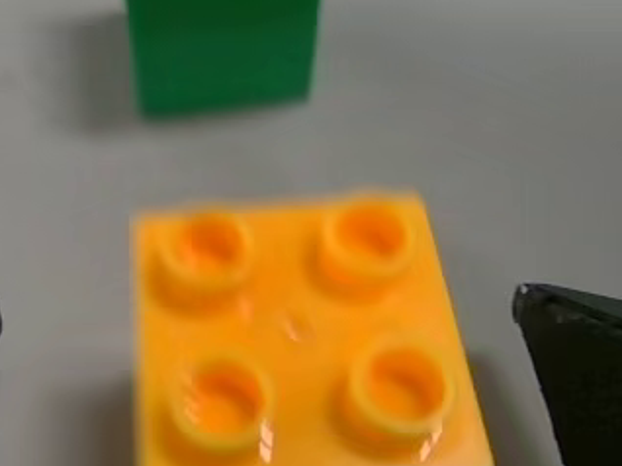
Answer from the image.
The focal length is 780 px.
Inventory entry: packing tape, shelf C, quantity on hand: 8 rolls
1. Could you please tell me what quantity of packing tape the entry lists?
The entry lists 8 rolls of packing tape.
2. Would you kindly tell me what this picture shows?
It shows a yellow-orange toy brick up close on a grey surface, with part of a green block behind it and a dark gripper finger at the right edge.
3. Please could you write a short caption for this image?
A bright orange toy brick seen up close, with a green block behind.
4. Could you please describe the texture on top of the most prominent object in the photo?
It is smooth and shiny, with four raised round studs that are hollow in the middle.
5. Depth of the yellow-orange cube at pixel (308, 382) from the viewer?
7.8 centimetres
